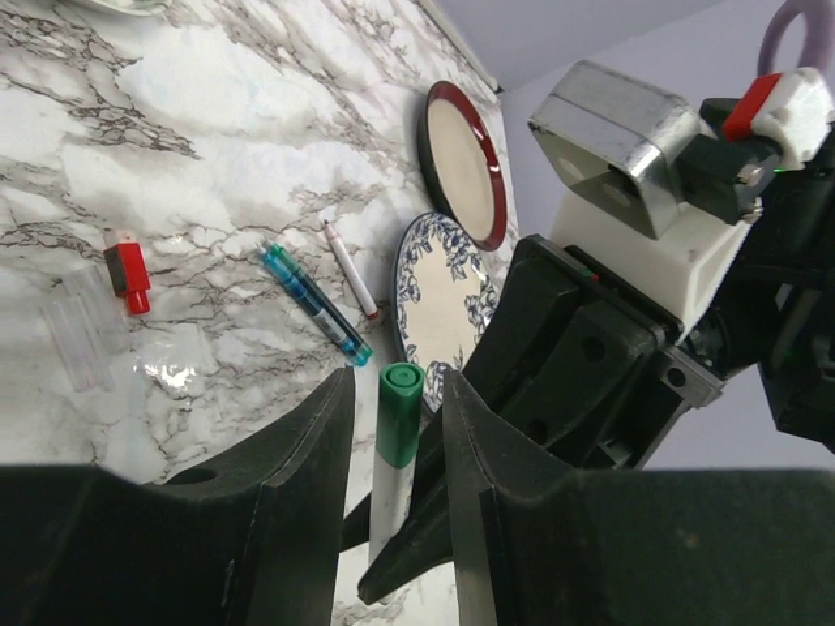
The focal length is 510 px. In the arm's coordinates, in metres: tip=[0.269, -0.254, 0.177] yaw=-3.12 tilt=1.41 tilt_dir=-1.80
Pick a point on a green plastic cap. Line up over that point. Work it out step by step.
Green plastic cap: pixel (397, 411)
Where the gripper would land: (104, 435)
Gap right in the picture ≈ -0.010 m, after correcting for the viewing angle (in raw pixels, the point is right of the landing spot)
Gap up in the picture ≈ -0.011 m, after correcting for the viewing angle (in raw pixels, the point is above the landing spot)
Picture right, in the arm's axes = (cos(yaw), sin(yaw)) = (cos(-3.12), sin(-3.12)) = (-1.000, -0.022)
Picture up, in the arm's axes = (-sin(yaw), cos(yaw)) = (0.022, -1.000)
Move = gap right × picture right + gap up × picture up = -0.010 × (-1.000, -0.022) + (-0.011) × (0.022, -1.000) = (0.010, 0.011) m
New position = tip + move = (0.269, -0.254) + (0.010, 0.011) = (0.279, -0.243) m
Distance to move = √(0.010² + 0.011²) = 0.015 m
Lined up already (within 0.02 m)? 0.015 < 0.02, so yes
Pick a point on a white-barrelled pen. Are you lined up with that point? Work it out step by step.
White-barrelled pen: pixel (389, 502)
Where the gripper would land: (104, 435)
Gap right in the picture ≈ 0.018 m
Gap up in the picture ≈ -0.031 m
Picture right, in the arm's axes = (cos(yaw), sin(yaw)) = (cos(-3.12), sin(-3.12)) = (-1.000, -0.022)
Picture up, in the arm's axes = (-sin(yaw), cos(yaw)) = (0.022, -1.000)
Move = gap right × picture right + gap up × picture up = 0.018 × (-1.000, -0.022) + (-0.031) × (0.022, -1.000) = (-0.019, 0.031) m
New position = tip + move = (0.269, -0.254) + (-0.019, 0.031) = (0.250, -0.223) m
Distance to move = √((-0.019)² + 0.031²) = 0.036 m
Lined up (within 0.02 m)? 0.036 ≥ 0.02, so no
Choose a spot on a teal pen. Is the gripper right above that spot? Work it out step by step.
Teal pen: pixel (315, 303)
Where the gripper would land: (104, 435)
Gap right in the picture ≈ 0.111 m
Gap up in the picture ≈ 0.106 m
Picture right, in the arm's axes = (cos(yaw), sin(yaw)) = (cos(-3.12), sin(-3.12)) = (-1.000, -0.022)
Picture up, in the arm's axes = (-sin(yaw), cos(yaw)) = (0.022, -1.000)
Move = gap right × picture right + gap up × picture up = 0.111 × (-1.000, -0.022) + 0.106 × (0.022, -1.000) = (-0.109, -0.108) m
New position = tip + move = (0.269, -0.254) + (-0.109, -0.108) = (0.160, -0.362) m
Distance to move = √((-0.109)² + (-0.108)²) = 0.153 m
Lined up (within 0.02 m)? 0.153 ≥ 0.02, so no
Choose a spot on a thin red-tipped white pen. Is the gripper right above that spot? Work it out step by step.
Thin red-tipped white pen: pixel (350, 270)
Where the gripper would land: (104, 435)
Gap right in the picture ≈ 0.146 m
Gap up in the picture ≈ 0.147 m
Picture right, in the arm's axes = (cos(yaw), sin(yaw)) = (cos(-3.12), sin(-3.12)) = (-1.000, -0.022)
Picture up, in the arm's axes = (-sin(yaw), cos(yaw)) = (0.022, -1.000)
Move = gap right × picture right + gap up × picture up = 0.146 × (-1.000, -0.022) + 0.147 × (0.022, -1.000) = (-0.143, -0.150) m
New position = tip + move = (0.269, -0.254) + (-0.143, -0.150) = (0.126, -0.404) m
Distance to move = √((-0.143)² + (-0.150)²) = 0.207 m
Lined up (within 0.02 m)? 0.207 ≥ 0.02, so no
